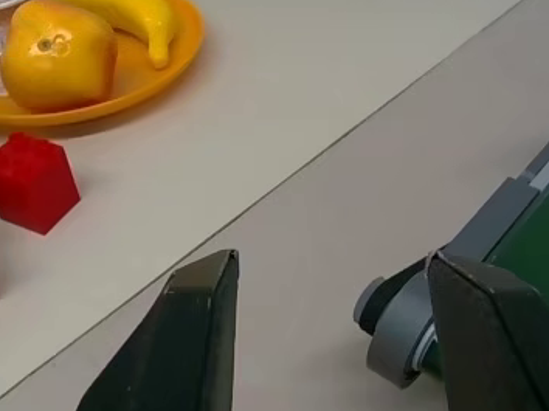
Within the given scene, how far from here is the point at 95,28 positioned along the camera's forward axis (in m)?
0.35

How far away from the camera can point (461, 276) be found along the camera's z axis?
0.09 m

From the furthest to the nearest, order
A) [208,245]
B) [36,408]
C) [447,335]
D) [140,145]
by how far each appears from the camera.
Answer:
[140,145], [208,245], [36,408], [447,335]

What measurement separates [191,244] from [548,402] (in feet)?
0.83

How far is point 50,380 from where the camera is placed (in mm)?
251

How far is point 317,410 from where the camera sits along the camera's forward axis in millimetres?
234

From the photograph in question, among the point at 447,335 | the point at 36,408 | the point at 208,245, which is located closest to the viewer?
the point at 447,335

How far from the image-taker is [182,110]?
393mm

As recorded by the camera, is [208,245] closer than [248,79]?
Yes

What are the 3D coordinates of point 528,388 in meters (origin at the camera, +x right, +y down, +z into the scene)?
(0.027, 0.020, 0.064)

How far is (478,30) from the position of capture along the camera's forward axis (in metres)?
0.47

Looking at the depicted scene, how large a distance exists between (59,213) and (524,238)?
0.741 ft

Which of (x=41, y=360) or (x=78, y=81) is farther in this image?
(x=78, y=81)

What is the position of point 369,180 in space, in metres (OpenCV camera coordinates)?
(0.053, -0.013, 0.340)

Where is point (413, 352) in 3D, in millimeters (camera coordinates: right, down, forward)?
(42, 45, 182)

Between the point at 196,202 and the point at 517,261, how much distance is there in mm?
177

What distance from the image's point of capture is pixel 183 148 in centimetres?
36.6

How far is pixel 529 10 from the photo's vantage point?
488 millimetres

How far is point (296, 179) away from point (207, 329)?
27.3 cm

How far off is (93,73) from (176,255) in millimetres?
124

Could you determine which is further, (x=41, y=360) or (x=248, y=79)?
(x=248, y=79)

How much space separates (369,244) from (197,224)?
0.09 meters

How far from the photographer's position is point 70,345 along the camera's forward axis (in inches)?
10.46
